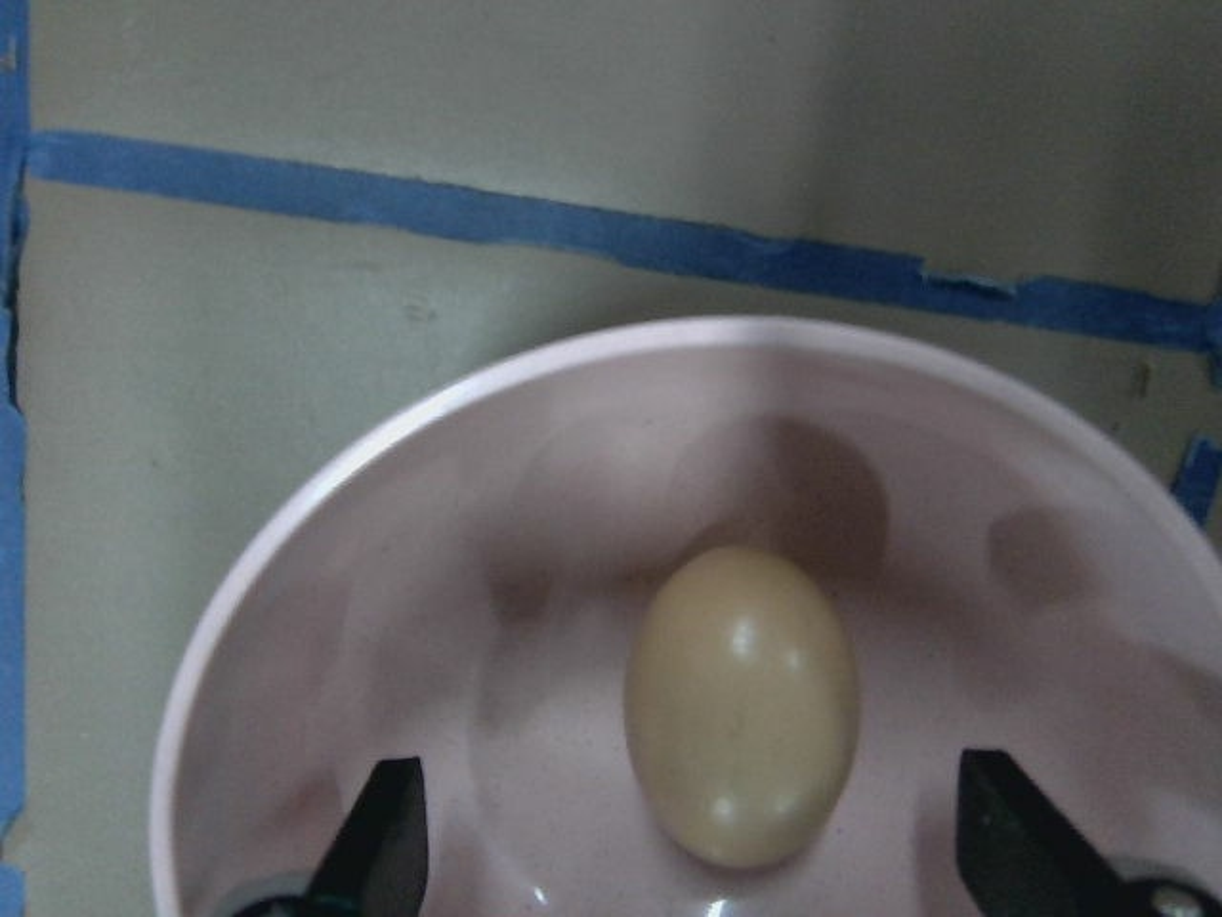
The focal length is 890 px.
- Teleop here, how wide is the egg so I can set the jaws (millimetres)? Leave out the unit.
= 40
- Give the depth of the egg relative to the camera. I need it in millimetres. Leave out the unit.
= 146
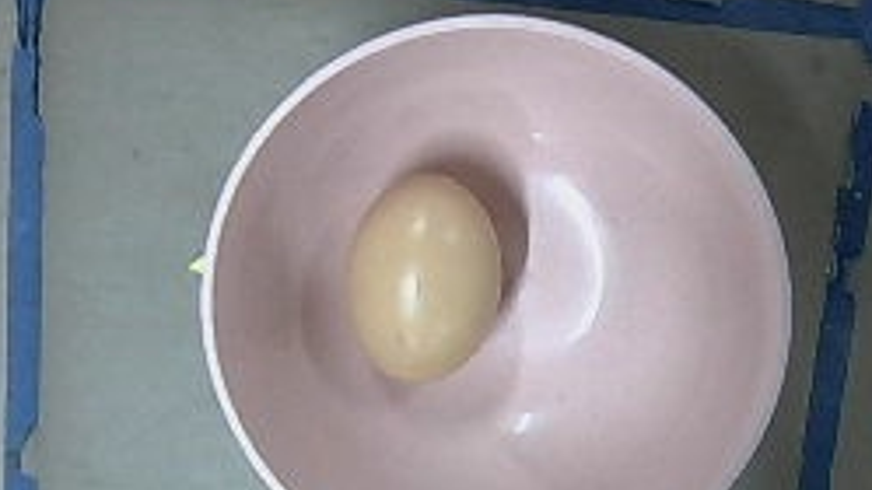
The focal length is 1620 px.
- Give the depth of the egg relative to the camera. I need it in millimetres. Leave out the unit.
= 440
